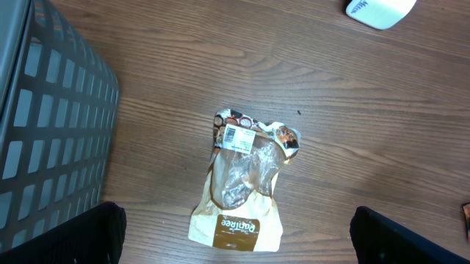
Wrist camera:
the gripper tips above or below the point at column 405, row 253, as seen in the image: above
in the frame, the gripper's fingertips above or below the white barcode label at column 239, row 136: below
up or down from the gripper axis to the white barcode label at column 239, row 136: down
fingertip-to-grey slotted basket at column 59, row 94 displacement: 6.1 inches to the left / 0.4 inches up / 5.1 inches forward
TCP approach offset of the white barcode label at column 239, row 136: 10.6 inches
